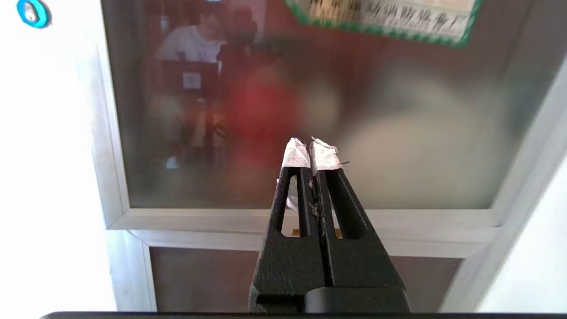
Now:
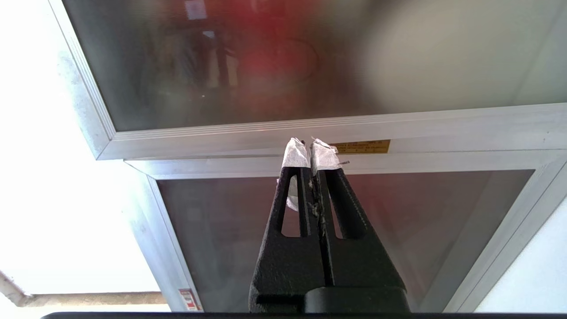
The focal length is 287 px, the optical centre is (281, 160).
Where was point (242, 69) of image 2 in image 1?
[239, 168]
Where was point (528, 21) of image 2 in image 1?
[444, 153]
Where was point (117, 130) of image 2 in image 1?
[131, 207]
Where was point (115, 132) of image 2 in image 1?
[129, 208]
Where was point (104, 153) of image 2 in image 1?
[115, 223]
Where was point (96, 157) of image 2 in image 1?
[108, 227]
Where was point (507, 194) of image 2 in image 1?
[446, 277]
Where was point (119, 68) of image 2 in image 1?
[144, 161]
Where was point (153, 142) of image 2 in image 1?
[159, 218]
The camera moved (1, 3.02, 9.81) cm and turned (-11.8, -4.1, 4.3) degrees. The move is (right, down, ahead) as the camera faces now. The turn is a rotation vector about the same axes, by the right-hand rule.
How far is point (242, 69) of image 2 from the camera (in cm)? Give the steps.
Match in image 1: (239, 168)
Lens distortion: small
Corrected for the turn = (239, 168) rotated by (11.8, 4.1, -4.3) degrees = (258, 111)
Parallax in y = 111 − 69 = 42 px
Pixels from centre = 111 − 160 = -49 px
Depth = (focal length × move down − pixels from centre × move ahead) ÷ parallax = (287 × 3.02 − (-49) × 9.81) ÷ 42 = (866.74 − (-480.69)) ÷ 42 = 1347.43 ÷ 42 = 32.1 cm
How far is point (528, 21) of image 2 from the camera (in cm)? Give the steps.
Match in image 1: (444, 153)
Lens distortion: too large to triangulate
Depth ≈ 29.4 cm
